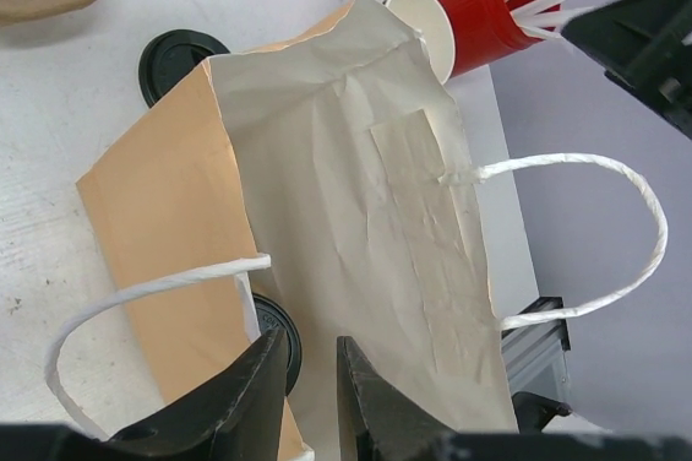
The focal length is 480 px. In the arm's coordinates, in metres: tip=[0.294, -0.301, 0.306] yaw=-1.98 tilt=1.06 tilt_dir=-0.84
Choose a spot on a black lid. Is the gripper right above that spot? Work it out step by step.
Black lid: at (176, 52)
Going straight down, the gripper lands at: (106, 315)
Error right in the picture ≈ 0.044 m
Error up in the picture ≈ 0.218 m
Picture right, in the arm's axes = (cos(yaw), sin(yaw)) = (cos(-1.98), sin(-1.98)) = (-0.398, -0.917)
Picture up, in the arm's axes = (-sin(yaw), cos(yaw)) = (0.917, -0.398)
Move = error right * picture right + error up * picture up = 0.044 * (-0.398, -0.917) + 0.218 * (0.917, -0.398) = (0.182, -0.127) m
New position = tip + move = (0.294, -0.301) + (0.182, -0.127) = (0.476, -0.428) m
Distance to move = sqrt(0.182^2 + (-0.127)^2) = 0.222 m
Lined up (within 0.02 m)? 0.222 >= 0.02, so no
